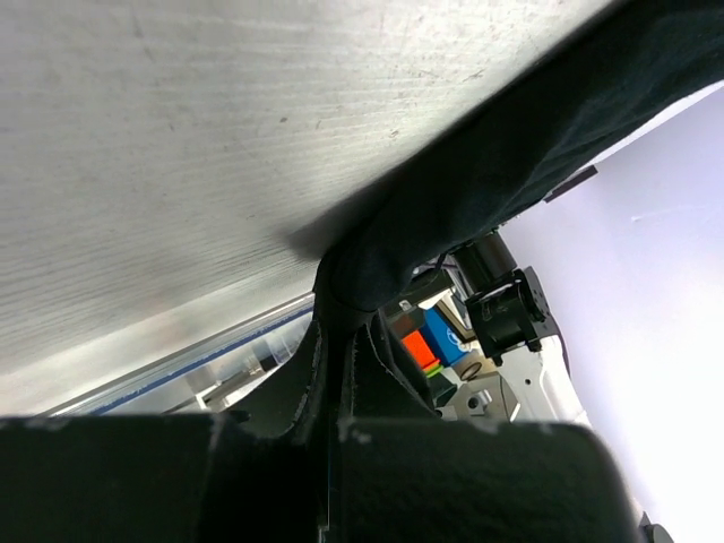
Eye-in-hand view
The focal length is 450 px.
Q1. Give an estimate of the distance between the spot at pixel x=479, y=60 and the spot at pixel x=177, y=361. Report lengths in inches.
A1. 9.7 inches

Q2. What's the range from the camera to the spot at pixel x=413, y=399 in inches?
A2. 3.2 inches

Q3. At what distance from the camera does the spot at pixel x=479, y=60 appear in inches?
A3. 3.3 inches

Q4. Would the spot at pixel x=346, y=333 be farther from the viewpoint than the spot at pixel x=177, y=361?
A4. no

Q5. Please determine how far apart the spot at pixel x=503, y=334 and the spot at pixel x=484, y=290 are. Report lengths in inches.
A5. 2.2 inches

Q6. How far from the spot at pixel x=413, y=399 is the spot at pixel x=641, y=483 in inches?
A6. 37.3 inches

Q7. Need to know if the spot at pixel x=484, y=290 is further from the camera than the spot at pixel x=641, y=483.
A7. no

